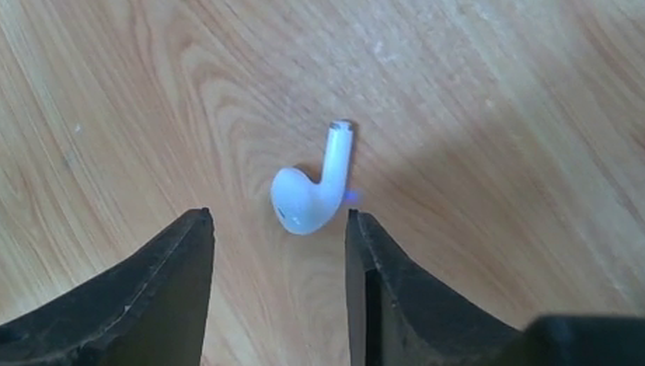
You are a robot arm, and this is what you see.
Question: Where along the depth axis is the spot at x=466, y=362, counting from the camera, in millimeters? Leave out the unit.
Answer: 44

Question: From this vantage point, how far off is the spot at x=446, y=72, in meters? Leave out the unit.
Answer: 0.148

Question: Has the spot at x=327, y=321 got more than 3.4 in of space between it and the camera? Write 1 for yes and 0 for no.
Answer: 1

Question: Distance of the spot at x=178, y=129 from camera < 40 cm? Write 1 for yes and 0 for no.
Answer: 1

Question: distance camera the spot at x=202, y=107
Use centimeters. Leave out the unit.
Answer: 17.3

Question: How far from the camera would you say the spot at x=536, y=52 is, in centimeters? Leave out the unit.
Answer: 14.1

